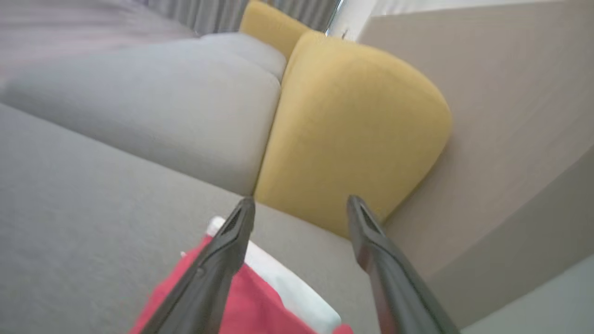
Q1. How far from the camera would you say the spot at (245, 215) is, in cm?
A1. 9.6cm

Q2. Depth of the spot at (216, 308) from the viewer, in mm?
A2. 66mm

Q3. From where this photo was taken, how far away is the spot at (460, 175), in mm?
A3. 430mm

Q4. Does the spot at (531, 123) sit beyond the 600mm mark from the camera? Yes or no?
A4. no

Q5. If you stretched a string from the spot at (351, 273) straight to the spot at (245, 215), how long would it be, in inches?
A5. 13.5in

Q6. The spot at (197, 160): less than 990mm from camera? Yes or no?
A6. yes

